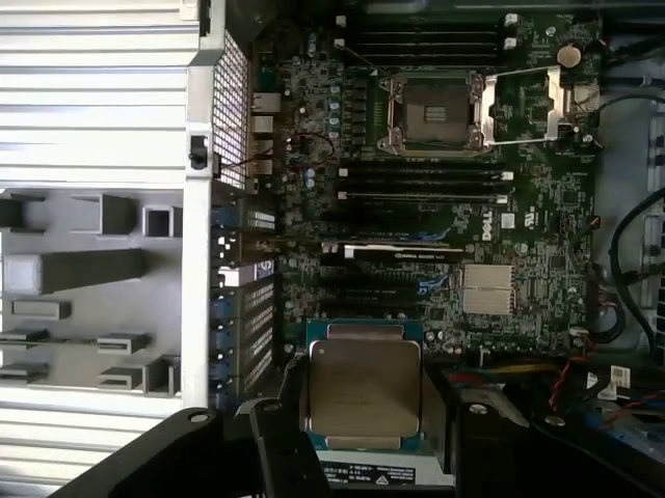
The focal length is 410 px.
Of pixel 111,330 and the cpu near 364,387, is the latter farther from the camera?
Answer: no
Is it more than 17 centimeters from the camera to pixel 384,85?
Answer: yes
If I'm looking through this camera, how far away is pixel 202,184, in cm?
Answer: 24 centimeters
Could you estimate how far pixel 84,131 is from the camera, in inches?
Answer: 17 inches
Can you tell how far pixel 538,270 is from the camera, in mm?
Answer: 373 millimeters
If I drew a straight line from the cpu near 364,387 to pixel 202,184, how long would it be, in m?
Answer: 0.15 meters
